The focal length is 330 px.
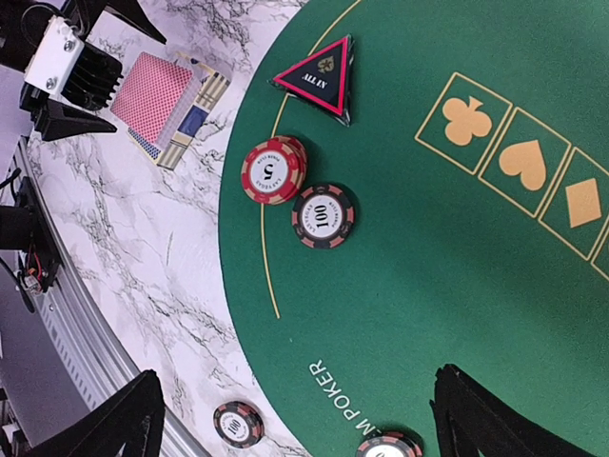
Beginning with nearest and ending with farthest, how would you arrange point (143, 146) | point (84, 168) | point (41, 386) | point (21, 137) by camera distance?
point (143, 146)
point (84, 168)
point (41, 386)
point (21, 137)

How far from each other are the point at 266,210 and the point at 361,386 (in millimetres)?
132

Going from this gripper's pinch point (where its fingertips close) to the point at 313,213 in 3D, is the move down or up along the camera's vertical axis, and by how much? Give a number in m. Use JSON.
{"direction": "up", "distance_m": 0.059}

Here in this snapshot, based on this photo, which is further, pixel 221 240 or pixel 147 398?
pixel 221 240

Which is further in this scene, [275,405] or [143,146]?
[143,146]

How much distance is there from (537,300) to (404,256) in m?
0.087

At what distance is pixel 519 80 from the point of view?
162 millimetres

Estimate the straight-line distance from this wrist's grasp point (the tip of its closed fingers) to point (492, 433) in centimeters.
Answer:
5.8

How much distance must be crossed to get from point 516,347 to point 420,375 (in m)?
0.061

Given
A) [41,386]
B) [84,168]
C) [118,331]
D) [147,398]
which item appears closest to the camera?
[147,398]

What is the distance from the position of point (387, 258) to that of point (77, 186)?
1.155ft

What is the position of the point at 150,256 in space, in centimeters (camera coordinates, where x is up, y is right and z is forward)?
(-2.7, -12.8, 26.8)

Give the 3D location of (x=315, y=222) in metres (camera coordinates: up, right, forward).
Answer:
(0.002, 0.011, 0.201)

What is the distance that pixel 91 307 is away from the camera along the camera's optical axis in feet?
0.994

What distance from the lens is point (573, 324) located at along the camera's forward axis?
14.0cm

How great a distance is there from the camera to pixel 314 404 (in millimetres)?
199

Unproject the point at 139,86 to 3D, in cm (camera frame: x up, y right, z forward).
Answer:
(12.0, -13.6, 24.3)

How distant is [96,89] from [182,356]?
210mm

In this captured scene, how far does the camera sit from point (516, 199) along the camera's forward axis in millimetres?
161

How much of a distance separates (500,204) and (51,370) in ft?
1.806

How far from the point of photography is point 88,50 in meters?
0.143

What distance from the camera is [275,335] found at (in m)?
0.214

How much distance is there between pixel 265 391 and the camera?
0.213 meters

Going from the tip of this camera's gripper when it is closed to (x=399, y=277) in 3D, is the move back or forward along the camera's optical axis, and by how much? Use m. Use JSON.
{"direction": "forward", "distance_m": 0.092}

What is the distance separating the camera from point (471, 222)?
17.1cm

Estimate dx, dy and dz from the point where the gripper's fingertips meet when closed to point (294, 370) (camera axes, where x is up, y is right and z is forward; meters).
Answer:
(-0.045, -0.003, 0.113)

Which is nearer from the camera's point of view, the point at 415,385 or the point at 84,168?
the point at 415,385
